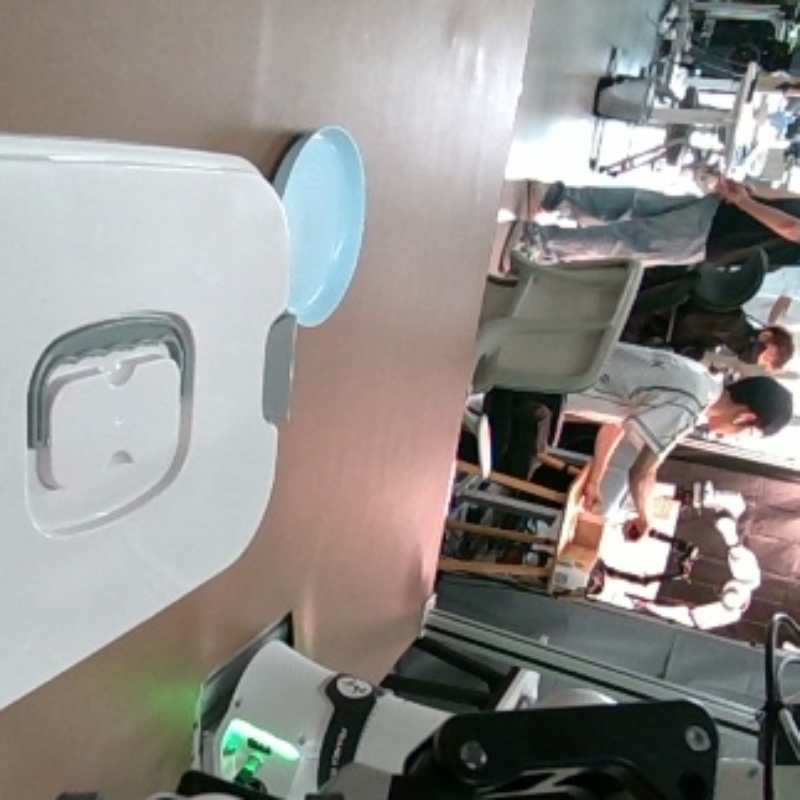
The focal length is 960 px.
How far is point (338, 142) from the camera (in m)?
0.880
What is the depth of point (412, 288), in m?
1.201
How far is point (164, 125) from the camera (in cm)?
67.1
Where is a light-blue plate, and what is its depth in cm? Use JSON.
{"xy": [323, 169], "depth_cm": 88.2}
